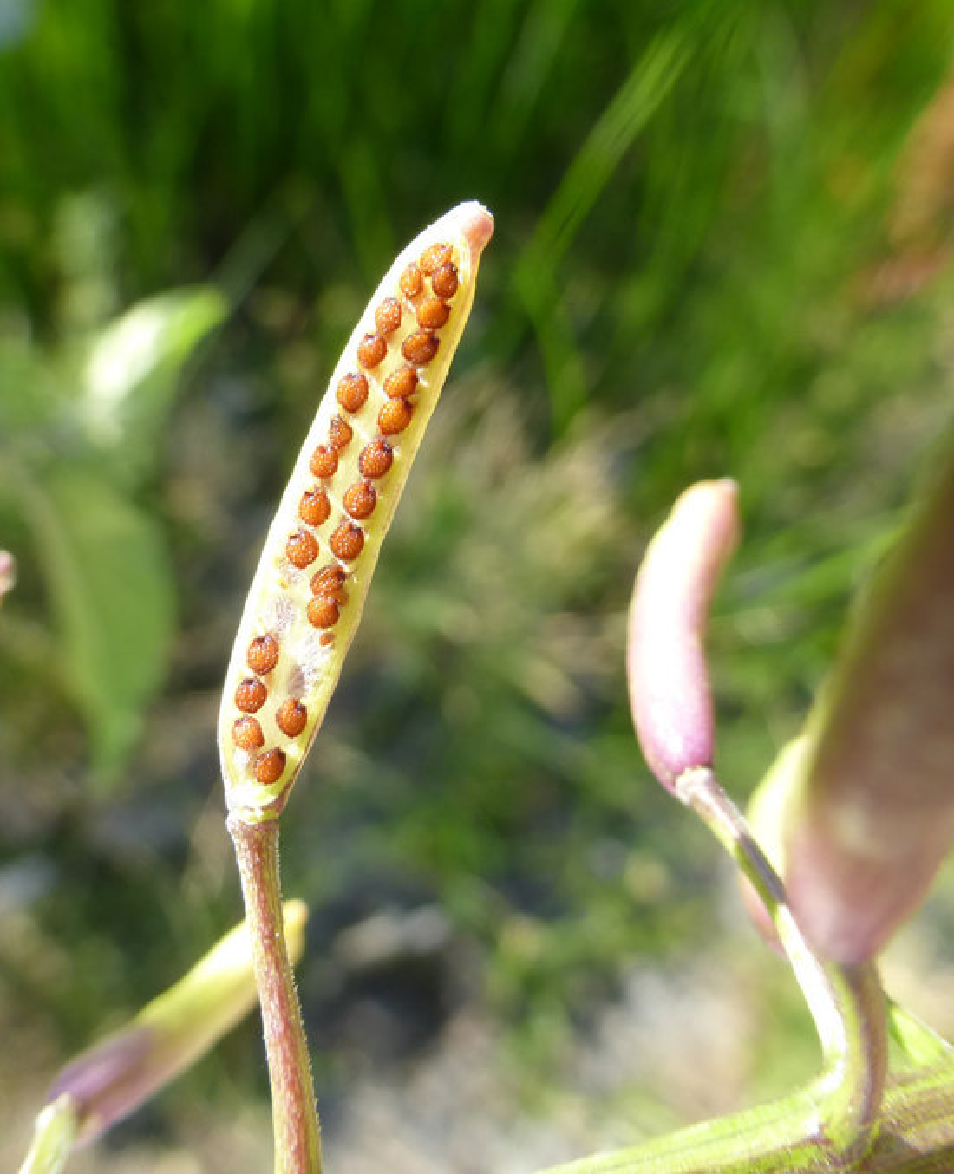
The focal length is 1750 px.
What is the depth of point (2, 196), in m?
0.108
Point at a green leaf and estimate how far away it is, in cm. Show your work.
Location: (104, 606)
Edges: (80, 467), (115, 779)
Apparent span = sqrt((115 - 80)^2 + (779 - 467)^2) = 314 px
True span ≈ 1.6 cm
Depth = focal length * true span / apparent span = 1750 * 1.6 / 314 = 8.9 cm
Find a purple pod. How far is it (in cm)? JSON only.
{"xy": [679, 628], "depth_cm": 4.6}
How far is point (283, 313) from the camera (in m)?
0.114
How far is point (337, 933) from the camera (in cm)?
11.0
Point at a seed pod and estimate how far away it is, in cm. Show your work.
Location: (333, 531)
Edges: (235, 812), (469, 203)
Apparent span = sqrt((469 - 235)^2 + (812 - 203)^2) = 652 px
True span ≈ 1.4 cm
Depth = focal length * true span / apparent span = 1750 * 1.4 / 652 = 3.8 cm
